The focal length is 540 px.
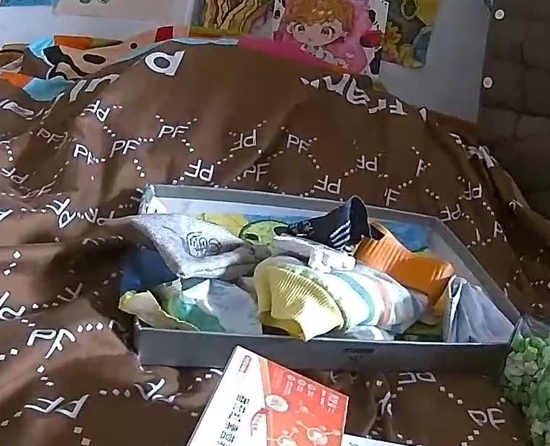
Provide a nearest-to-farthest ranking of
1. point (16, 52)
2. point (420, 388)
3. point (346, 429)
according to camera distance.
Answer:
point (346, 429) → point (420, 388) → point (16, 52)

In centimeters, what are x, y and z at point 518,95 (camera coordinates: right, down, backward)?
(43.9, -25.0, -89.8)

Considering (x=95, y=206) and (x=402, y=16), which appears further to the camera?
(x=402, y=16)

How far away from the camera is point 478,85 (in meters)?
1.232

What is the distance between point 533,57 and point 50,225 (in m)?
0.841

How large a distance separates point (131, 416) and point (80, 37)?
0.981 meters

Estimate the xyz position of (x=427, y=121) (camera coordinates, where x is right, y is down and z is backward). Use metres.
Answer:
(0.239, -0.168, -0.820)

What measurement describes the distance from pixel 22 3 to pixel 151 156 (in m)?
0.796

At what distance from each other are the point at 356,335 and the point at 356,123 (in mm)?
430

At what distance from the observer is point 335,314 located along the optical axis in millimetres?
393

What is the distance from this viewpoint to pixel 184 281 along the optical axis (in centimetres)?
39.3

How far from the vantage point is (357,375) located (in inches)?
15.93

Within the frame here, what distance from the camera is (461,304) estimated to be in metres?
0.479

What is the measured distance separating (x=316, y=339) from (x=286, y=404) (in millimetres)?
105

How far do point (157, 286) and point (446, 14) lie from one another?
3.553 ft

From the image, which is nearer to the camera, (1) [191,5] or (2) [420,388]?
(2) [420,388]

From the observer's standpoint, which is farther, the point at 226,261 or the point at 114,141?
the point at 114,141

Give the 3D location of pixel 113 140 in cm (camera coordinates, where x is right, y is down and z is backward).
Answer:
(-19.0, -10.5, -62.6)

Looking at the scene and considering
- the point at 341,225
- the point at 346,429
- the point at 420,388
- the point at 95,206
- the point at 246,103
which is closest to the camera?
the point at 346,429

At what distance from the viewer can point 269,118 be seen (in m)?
0.720

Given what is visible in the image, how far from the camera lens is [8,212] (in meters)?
0.411

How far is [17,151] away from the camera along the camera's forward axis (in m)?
0.582

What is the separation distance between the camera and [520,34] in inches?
34.85
